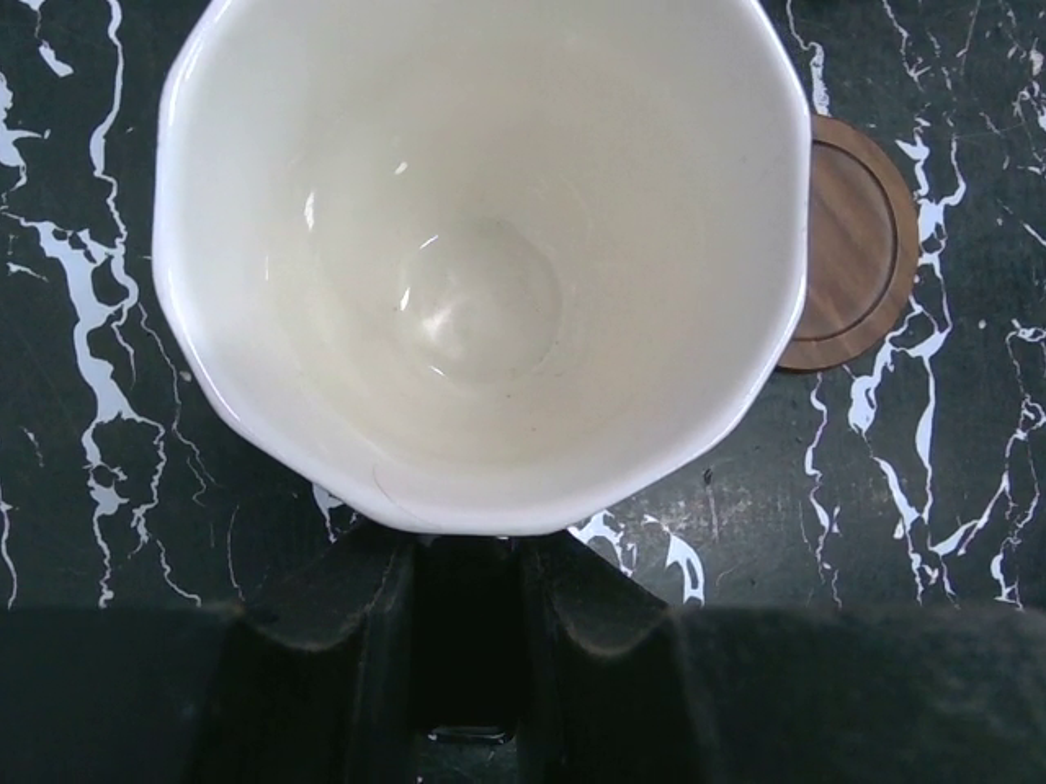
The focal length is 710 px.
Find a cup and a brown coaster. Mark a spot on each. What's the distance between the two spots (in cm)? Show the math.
Cup: at (482, 195), depth ≈ 11.7 cm
Brown coaster: at (863, 219), depth ≈ 24.6 cm
Difference across the image ≈ 13.8 cm
Depth difference = 24.6 − 11.7 = 12.9 cm
Straight-line distance = √(difference across the image² + depth difference²) = √(13.8² + 12.9²) = 18.9 cm
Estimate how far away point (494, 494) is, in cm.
9.4
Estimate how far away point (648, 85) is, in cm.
9.3
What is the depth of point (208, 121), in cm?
9.4
